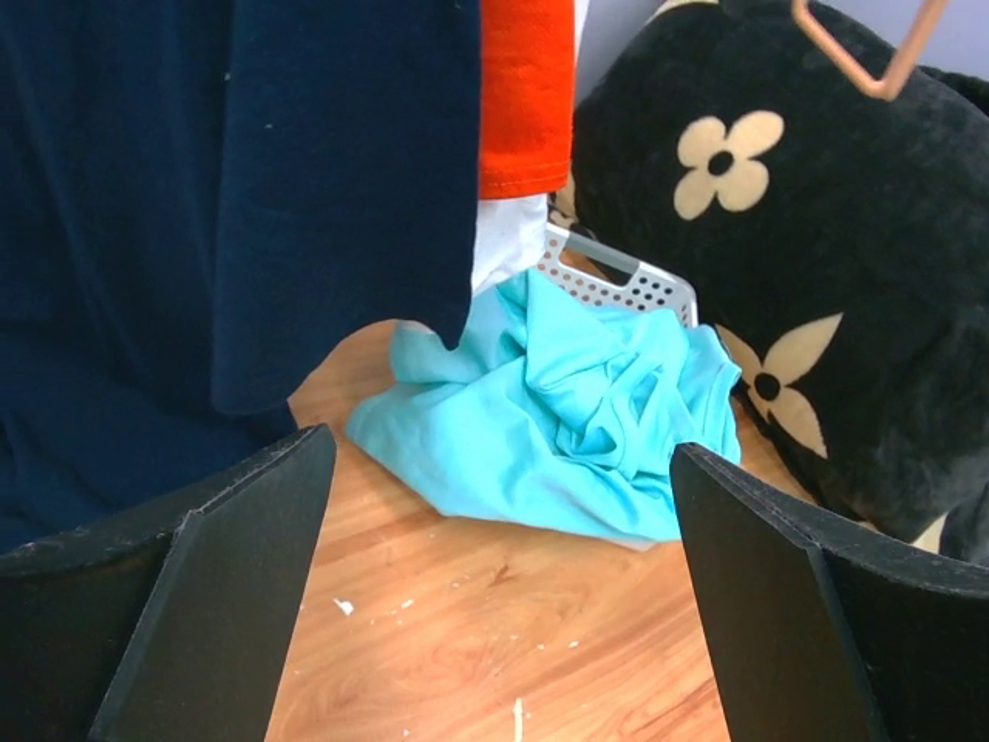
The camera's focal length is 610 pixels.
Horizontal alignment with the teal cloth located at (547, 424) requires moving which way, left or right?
Right

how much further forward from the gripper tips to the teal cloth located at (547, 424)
183 millimeters

